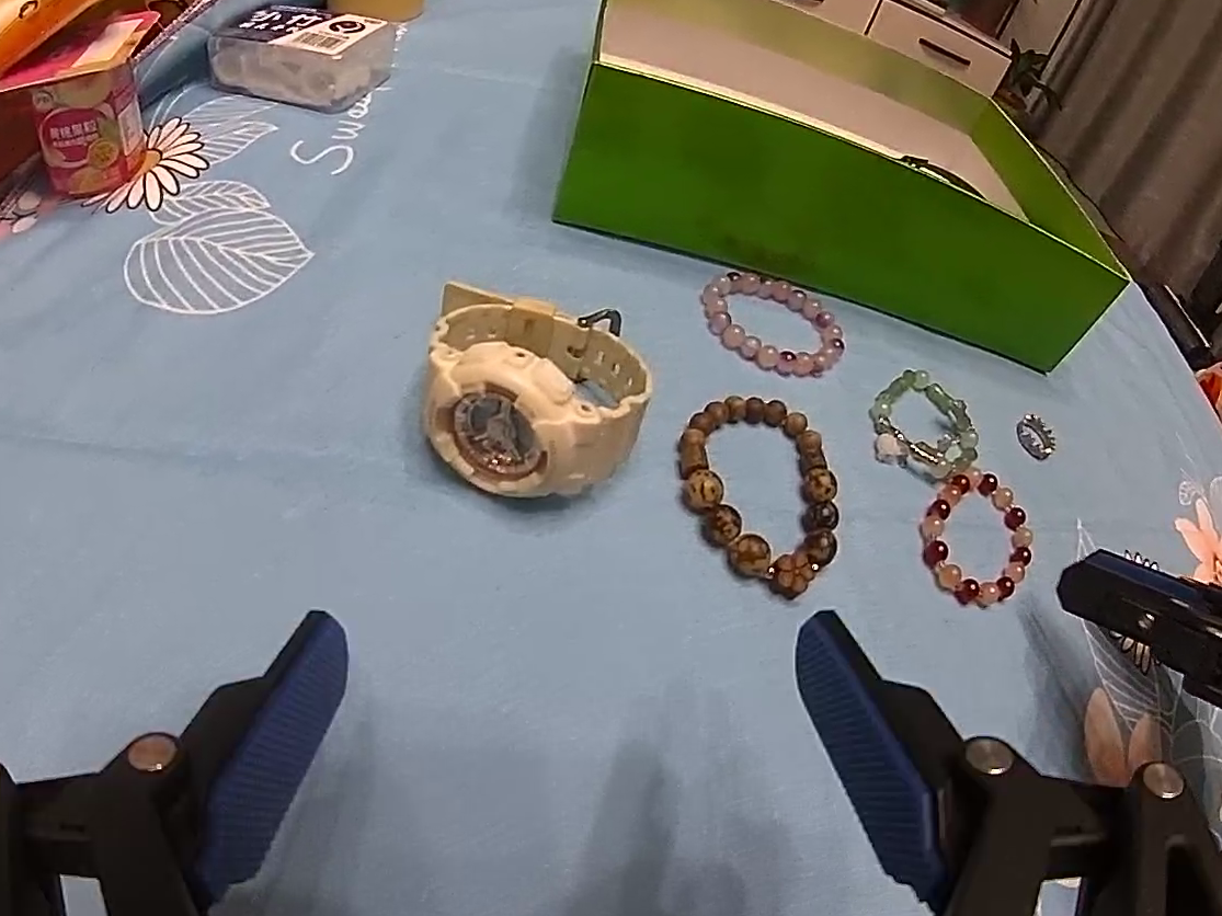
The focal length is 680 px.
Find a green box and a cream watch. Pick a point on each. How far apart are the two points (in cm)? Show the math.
Green box: pixel (742, 130), depth ≈ 22.2 cm
Cream watch: pixel (504, 412), depth ≈ 16.5 cm
Offset in the image plane ≈ 13.1 cm
Depth offset = 22.2 - 16.5 = 5.7 cm
Straight-line distance = √(offset in the image plane² + depth offset²) = √(13.1² + 5.7²) = 14.3 cm
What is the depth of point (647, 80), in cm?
21.0
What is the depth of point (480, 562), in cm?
17.4
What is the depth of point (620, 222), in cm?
26.2
